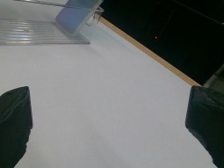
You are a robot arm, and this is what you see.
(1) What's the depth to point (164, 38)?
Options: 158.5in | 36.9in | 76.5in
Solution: 76.5in
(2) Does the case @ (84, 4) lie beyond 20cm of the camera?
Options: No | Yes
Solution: Yes
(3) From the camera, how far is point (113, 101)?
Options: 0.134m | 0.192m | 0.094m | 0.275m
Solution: 0.275m
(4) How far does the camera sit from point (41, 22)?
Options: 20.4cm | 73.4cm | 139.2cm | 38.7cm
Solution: 38.7cm
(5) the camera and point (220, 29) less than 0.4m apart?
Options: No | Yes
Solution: No
